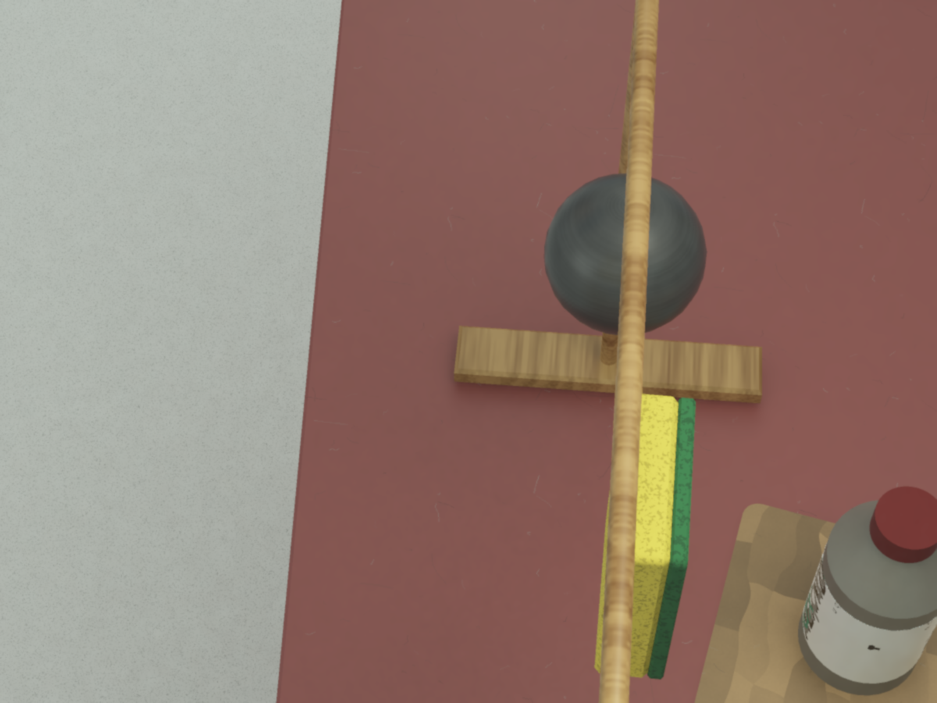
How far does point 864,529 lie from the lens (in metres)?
0.766

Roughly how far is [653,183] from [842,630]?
22.8 cm

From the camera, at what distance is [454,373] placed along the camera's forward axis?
0.926 metres

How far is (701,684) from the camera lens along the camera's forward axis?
0.842 metres

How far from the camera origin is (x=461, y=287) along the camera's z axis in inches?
38.15

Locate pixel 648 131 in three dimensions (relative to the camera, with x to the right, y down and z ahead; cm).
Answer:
(6.7, -8.2, 66.3)

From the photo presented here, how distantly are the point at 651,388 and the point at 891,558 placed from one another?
0.201 m

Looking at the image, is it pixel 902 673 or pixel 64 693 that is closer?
pixel 902 673

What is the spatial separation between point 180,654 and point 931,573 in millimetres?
1049

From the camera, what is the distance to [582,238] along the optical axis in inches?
27.71

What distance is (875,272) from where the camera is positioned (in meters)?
0.972

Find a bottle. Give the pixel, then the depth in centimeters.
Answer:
(874,594), 76.4 centimeters

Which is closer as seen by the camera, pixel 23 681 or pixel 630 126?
pixel 630 126

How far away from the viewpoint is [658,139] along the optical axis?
1.025 metres

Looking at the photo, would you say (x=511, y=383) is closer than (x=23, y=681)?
Yes

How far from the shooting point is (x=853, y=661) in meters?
0.810

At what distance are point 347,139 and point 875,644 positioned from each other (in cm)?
42.8

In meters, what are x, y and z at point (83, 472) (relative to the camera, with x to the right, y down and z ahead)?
(-0.387, 0.122, 1.785)
